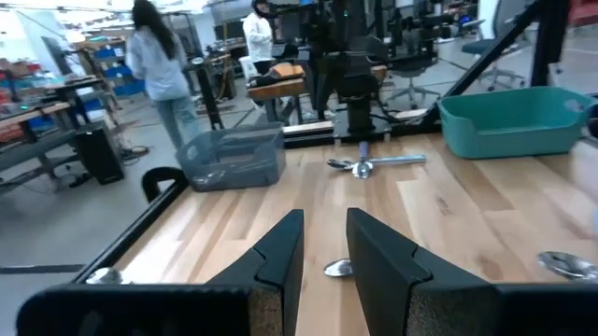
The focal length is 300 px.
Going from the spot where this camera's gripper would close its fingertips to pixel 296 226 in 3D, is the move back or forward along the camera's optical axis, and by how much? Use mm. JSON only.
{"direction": "back", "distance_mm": 22}

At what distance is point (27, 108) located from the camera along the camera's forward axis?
3359 mm

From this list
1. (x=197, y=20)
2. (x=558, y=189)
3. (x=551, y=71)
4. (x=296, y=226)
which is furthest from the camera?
(x=197, y=20)

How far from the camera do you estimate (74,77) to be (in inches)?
150.62

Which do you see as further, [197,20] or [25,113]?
[197,20]

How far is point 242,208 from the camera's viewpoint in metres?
0.507

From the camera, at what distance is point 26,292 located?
1.843 metres

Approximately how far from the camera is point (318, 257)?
0.370 m

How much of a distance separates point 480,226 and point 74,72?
5013 millimetres

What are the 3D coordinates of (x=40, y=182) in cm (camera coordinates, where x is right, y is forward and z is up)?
(-320.2, 368.1, -14.7)

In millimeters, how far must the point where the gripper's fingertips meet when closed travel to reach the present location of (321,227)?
319

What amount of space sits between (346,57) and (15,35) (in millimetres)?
4931

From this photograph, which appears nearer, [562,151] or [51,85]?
[562,151]

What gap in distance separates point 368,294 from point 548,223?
38.1 cm

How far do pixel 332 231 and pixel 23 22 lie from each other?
4.964 m

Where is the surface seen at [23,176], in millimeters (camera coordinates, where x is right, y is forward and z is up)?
(-3153, 3406, -73)

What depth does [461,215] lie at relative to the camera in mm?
391

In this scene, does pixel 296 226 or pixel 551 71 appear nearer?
pixel 296 226

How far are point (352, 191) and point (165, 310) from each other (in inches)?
18.56

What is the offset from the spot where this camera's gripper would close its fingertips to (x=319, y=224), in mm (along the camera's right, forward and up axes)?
(15, 321, -58)

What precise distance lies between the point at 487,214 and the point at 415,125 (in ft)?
1.033

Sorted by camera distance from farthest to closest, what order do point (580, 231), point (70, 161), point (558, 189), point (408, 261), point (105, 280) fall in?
point (70, 161) → point (558, 189) → point (105, 280) → point (580, 231) → point (408, 261)

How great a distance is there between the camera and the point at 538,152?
48.3cm

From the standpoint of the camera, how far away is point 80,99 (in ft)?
12.390

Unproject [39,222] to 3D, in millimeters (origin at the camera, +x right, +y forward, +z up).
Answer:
(-2364, 2708, -472)

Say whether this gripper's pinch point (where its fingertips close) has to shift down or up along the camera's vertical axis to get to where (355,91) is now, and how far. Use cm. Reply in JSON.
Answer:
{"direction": "up", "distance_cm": 18.5}

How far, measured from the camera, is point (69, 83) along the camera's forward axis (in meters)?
3.677
